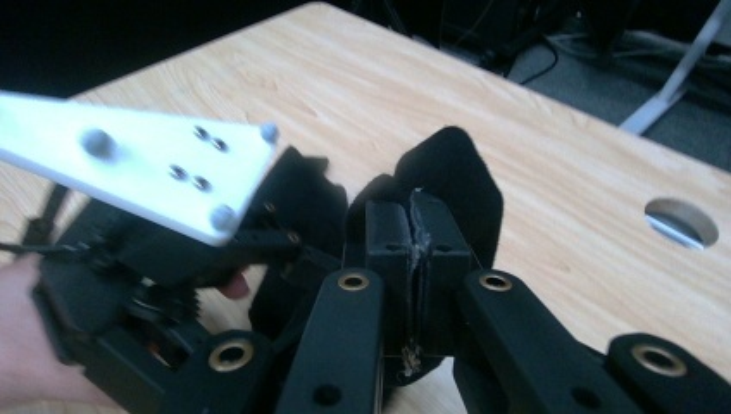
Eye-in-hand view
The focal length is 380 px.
The z-distance from the camera to the spot at (526, 197) is 32 cm.
Of the pair the spot at (443, 335) and the spot at (361, 78), the one farther out is the spot at (361, 78).
Along the camera's viewing axis, the spot at (87, 318) is 12 cm out.
